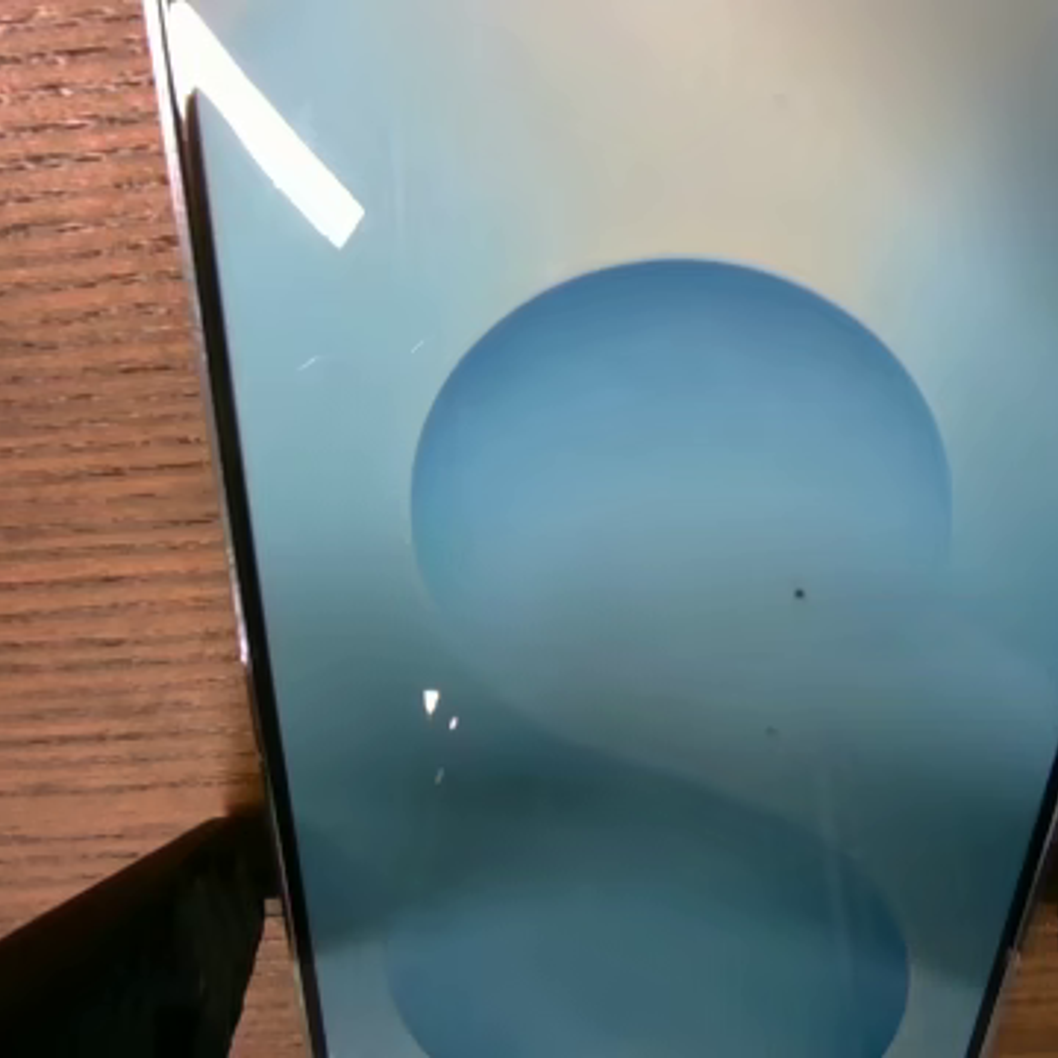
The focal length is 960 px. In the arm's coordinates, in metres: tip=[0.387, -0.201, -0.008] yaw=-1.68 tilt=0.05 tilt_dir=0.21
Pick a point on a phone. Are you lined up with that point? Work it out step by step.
Phone: at (706, 289)
Spot straight below the gripper: (662, 868)
Gap right in the image ≈ 0.003 m
Gap up in the image ≈ 0.058 m
Image right, in the arm's axes = (cos(yaw), sin(yaw)) = (cos(-1.68), sin(-1.68)) = (-0.109, -0.994)
Image up, in the arm's axes = (-sin(yaw), cos(yaw)) = (0.994, -0.109)
Move = gap right · image right + gap up · image up = 0.003 · (-0.109, -0.994) + 0.058 · (0.994, -0.109) = (0.057, -0.009) m
New position = tip + move = (0.387, -0.201) + (0.057, -0.009) = (0.444, -0.210) m
Distance to move = √(0.057² + (-0.009)²) = 0.058 m
Lined up (within 0.02 m)? 0.058 ≥ 0.02, so no
